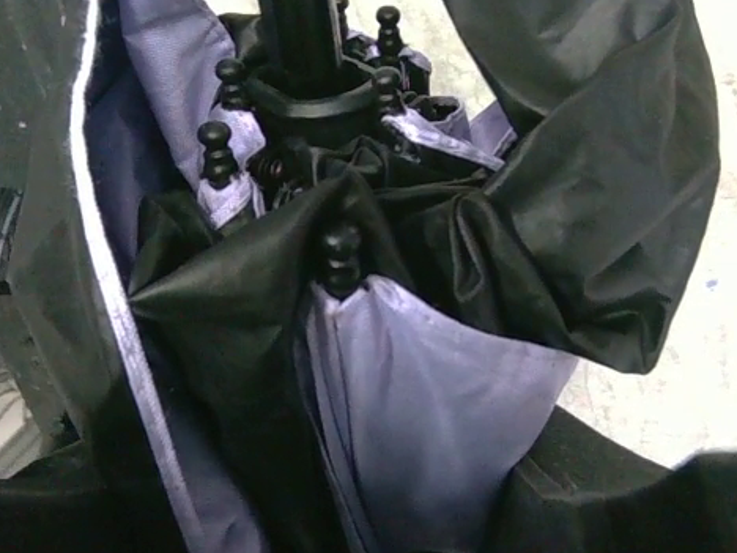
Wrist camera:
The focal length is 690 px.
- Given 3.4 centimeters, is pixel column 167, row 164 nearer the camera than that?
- No.
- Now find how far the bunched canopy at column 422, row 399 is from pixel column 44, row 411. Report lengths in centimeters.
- It's about 25.5 centimeters.
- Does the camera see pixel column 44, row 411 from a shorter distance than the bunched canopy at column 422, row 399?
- No.
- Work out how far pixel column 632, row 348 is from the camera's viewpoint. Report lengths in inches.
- Depth: 3.1 inches.
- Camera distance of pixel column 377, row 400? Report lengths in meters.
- Estimated at 0.075 meters.
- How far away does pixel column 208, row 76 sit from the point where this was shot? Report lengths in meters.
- 0.084 meters from the camera.
